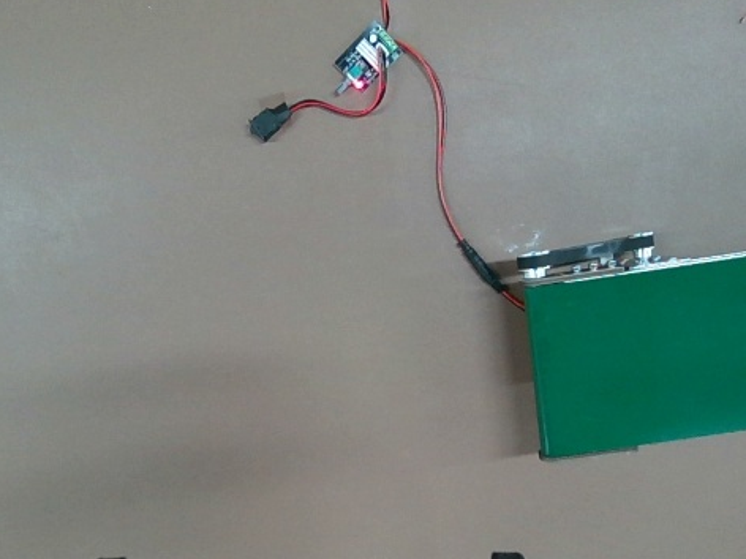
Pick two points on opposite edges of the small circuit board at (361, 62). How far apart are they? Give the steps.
Real size ~ 6.2 cm
Edge pixels: (336, 88), (389, 36)
Size in pixels = sqrt((389 - 336)**2 + (88 - 36)**2) = 74 px
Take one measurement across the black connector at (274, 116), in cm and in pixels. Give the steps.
Real size ~ 3.9 cm
Edge pixels: (253, 135), (287, 106)
Size in pixels = sqrt((287 - 253)**2 + (135 - 106)**2) = 45 px
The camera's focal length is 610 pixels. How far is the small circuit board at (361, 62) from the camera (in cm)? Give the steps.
Distance from the camera = focal length * real size / size in pixels = 610 * 6.2 / 74 = 51.1 cm
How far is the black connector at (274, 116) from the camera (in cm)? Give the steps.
Distance from the camera = focal length * real size / size in pixels = 610 * 3.9 / 45 = 52.9 cm
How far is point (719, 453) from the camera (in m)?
0.588
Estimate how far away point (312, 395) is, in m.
0.590
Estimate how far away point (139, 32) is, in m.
0.537
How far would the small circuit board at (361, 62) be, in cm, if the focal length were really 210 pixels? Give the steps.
Distance from the camera = focal length * real size / size in pixels = 210 * 6.2 / 74 = 17.6 cm
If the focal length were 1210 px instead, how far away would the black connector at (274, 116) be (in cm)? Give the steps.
Distance from the camera = focal length * real size / size in pixels = 1210 * 3.9 / 45 = 104.9 cm
